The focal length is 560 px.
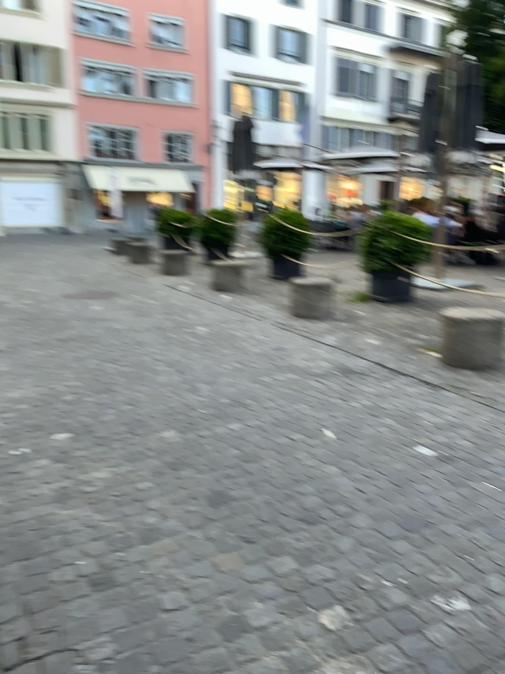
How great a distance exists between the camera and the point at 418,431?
3262mm

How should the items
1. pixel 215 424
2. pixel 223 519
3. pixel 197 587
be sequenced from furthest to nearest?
pixel 215 424 → pixel 223 519 → pixel 197 587

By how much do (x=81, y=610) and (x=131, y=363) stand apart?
2872 millimetres

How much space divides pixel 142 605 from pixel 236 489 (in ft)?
2.64

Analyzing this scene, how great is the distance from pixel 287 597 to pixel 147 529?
679 mm

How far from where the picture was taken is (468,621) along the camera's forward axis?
1.76 metres

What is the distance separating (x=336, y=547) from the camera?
213 centimetres

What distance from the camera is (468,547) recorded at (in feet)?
7.00

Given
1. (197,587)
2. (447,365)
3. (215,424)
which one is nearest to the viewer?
(197,587)

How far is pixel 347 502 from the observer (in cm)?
245

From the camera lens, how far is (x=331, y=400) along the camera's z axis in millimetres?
3762

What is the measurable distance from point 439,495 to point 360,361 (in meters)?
2.35

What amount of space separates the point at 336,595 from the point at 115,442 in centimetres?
163

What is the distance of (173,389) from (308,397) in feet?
3.09

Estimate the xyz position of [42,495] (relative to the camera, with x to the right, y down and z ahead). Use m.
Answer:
(-0.96, 0.75, 2.57)

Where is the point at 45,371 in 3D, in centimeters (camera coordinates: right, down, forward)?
(-162, 33, 440)

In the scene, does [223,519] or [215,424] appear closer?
[223,519]

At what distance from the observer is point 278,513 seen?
238 centimetres

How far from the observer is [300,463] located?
283 centimetres

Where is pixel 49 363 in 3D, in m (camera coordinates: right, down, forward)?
(-1.65, 0.28, 4.61)

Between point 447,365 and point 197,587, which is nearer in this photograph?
point 197,587

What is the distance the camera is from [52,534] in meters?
2.26
